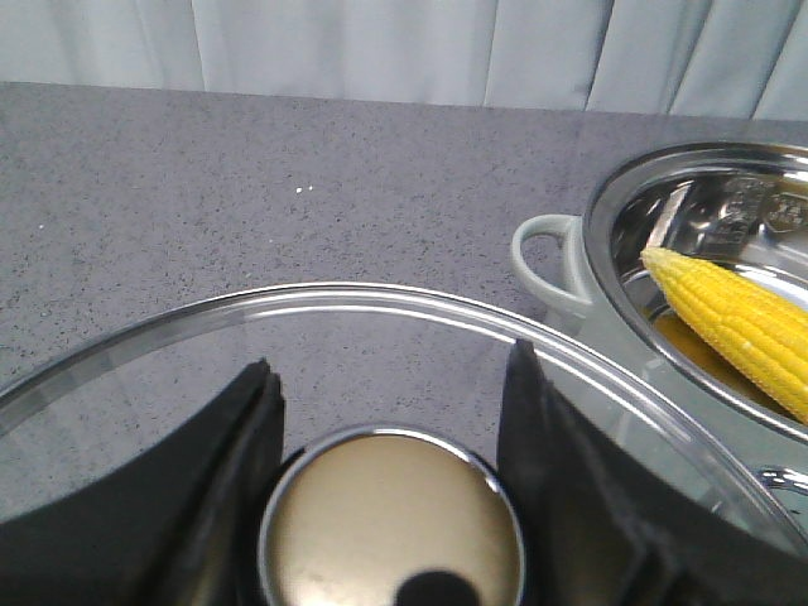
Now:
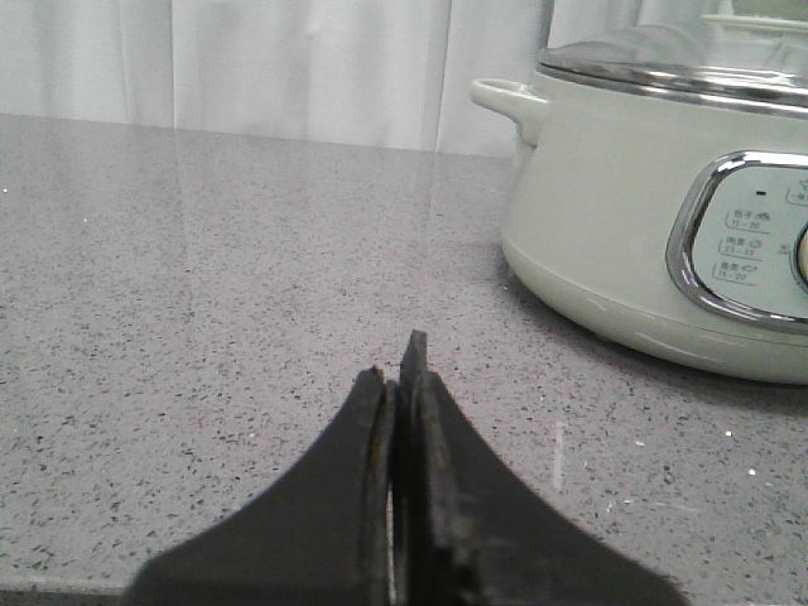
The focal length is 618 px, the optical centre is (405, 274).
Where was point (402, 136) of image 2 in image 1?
[447, 91]
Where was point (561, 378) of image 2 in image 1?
hidden
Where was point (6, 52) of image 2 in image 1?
[20, 22]
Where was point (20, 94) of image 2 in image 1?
[43, 63]
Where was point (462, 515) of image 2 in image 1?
on the gripper
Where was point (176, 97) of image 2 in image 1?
[202, 61]
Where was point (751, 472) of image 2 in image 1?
out of view
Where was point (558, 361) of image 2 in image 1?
hidden
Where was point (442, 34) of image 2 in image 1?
out of view
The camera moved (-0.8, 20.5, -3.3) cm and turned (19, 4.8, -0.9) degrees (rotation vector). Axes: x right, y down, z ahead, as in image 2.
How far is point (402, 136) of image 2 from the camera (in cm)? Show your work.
Same point in image 1: (447, 91)
Lens distortion: small
Corrected for the turn = (447, 91) rotated by (-19, -4.8, 0.9) degrees = (395, 302)
Parallax in y = 302 − 136 = 166 px
Pixels from centre = 302 − 274 = 28 px
Depth = (focal length × move down − pixels from centre × move ahead) / parallax = (618 × 20.5 − 28 × (-3.3)) / 166 = (12669 − (-92.4)) / 166 = 12761.4 / 166 = 76.9 cm
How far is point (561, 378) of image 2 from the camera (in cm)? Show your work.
Same point in image 1: hidden, so can't triangulate
Depth by eye ≈ 29.6 cm
